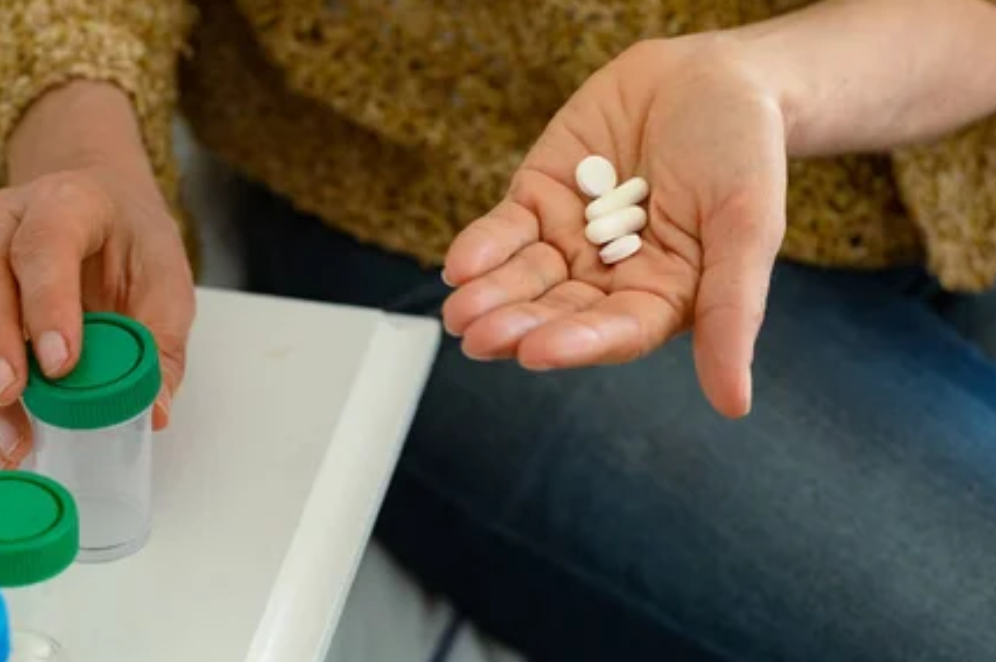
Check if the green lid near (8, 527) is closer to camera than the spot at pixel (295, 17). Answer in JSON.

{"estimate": true}

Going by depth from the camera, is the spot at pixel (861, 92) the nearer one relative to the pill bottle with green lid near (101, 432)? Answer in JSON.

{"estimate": false}

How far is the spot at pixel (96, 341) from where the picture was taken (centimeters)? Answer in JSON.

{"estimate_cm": 87.9}

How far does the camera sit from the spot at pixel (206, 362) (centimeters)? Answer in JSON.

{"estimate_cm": 99.5}

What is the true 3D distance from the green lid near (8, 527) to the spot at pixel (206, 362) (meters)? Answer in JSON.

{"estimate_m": 0.210}

